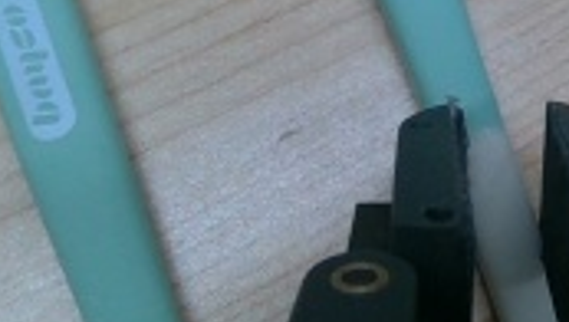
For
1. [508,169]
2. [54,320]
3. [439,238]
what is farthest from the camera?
[54,320]

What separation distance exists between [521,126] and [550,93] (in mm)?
15

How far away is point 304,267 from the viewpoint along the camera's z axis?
0.11 m

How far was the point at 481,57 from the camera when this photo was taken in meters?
0.11

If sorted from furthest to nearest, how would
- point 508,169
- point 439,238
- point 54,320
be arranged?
point 54,320
point 508,169
point 439,238

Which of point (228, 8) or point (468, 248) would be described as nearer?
point (468, 248)

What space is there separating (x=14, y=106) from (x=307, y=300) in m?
0.06

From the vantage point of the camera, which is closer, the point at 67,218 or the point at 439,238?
the point at 439,238

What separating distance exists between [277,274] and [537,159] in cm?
4.2

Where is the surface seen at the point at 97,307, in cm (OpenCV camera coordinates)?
(-2.5, 2.0, 10.7)

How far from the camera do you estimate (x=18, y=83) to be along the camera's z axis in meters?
0.11

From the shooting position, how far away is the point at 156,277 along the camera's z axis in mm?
107

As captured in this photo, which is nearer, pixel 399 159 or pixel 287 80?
pixel 399 159

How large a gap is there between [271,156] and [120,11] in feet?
0.11

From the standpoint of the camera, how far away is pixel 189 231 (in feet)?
0.37

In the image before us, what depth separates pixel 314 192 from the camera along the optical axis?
112 mm

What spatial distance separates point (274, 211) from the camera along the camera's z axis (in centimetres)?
11.2

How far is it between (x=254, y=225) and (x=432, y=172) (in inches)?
1.56

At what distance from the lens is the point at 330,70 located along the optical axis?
0.12m

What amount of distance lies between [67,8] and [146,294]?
0.04 meters

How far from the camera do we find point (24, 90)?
0.11 meters

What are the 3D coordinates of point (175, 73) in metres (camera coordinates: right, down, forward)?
(-0.016, -0.014, 0.118)

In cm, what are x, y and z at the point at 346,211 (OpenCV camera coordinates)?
(1.0, 0.8, 11.1)
